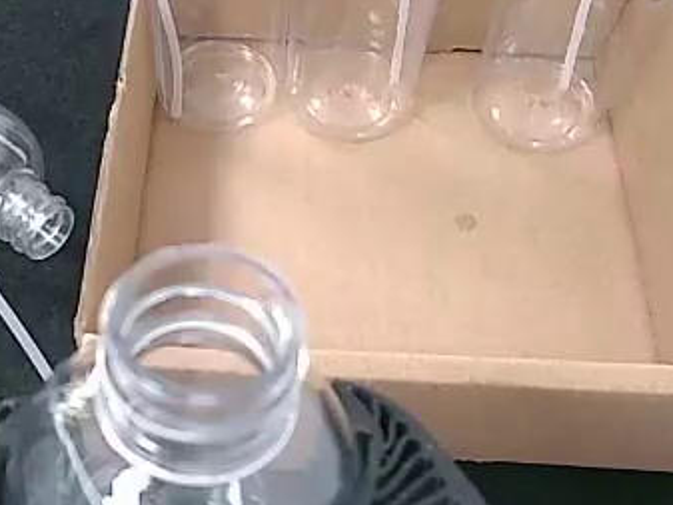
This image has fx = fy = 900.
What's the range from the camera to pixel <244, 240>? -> ~25.6cm
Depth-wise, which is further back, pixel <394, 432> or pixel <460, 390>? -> pixel <460, 390>
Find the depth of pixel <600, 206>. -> ~27.0cm
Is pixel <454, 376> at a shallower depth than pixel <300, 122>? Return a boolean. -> true
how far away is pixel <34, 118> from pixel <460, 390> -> ~15.7cm
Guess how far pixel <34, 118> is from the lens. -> ~27.1cm
